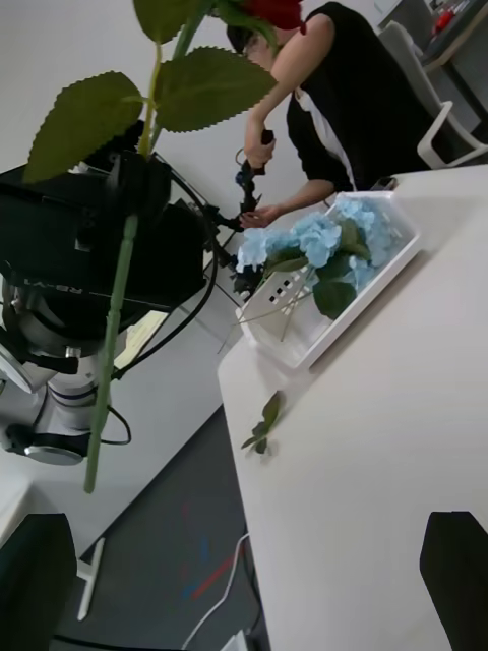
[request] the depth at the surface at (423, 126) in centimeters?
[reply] 124.6 centimetres
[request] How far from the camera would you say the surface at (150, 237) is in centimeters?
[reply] 23.2 centimetres
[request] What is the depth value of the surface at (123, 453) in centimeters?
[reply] 282.8 centimetres
